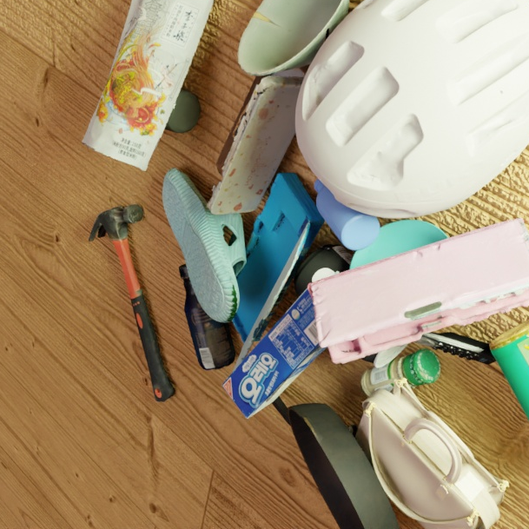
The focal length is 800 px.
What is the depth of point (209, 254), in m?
1.064
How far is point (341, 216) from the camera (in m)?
0.909
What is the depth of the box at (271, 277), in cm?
102.7
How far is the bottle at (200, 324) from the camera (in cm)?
116.9
